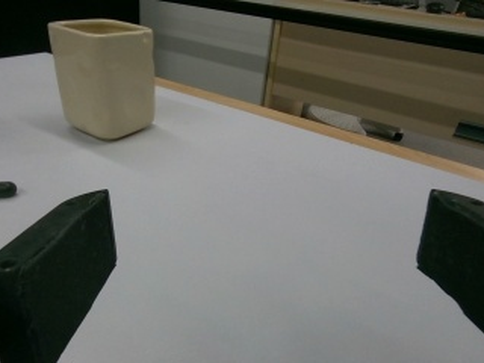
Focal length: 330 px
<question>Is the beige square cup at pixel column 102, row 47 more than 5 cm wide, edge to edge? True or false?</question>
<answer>true</answer>
